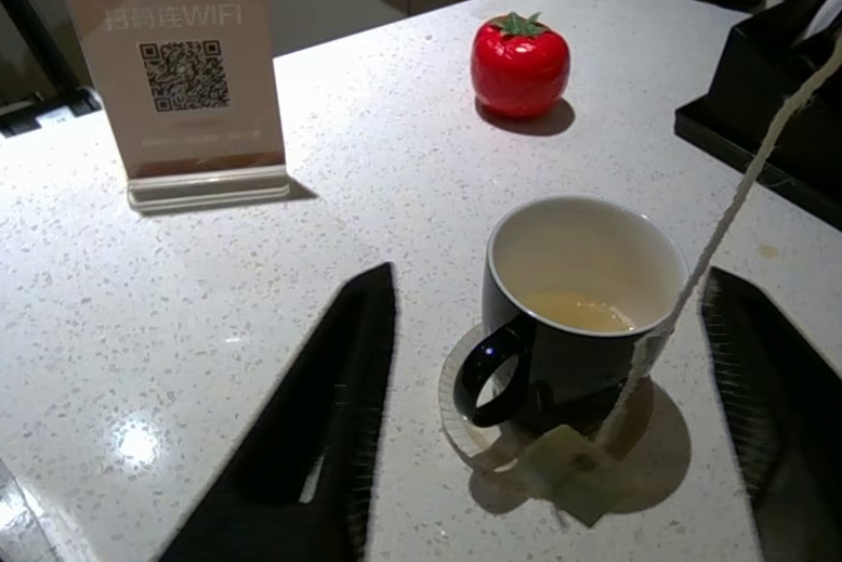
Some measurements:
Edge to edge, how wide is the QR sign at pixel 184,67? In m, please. 0.044
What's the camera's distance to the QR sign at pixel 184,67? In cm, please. 41.4
